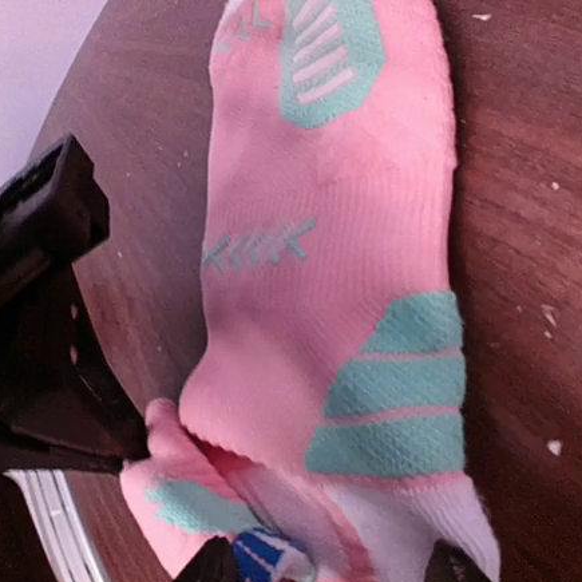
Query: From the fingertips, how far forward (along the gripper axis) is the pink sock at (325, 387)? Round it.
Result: 0.03m ahead.
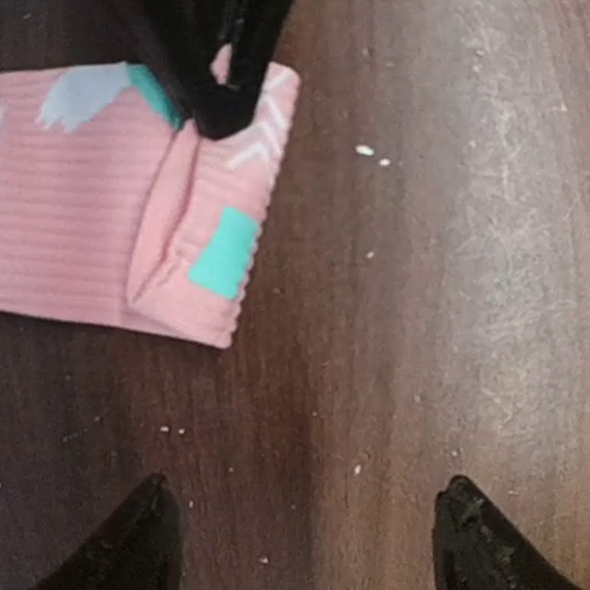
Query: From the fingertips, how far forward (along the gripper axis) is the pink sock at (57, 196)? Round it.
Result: 0.08m ahead.
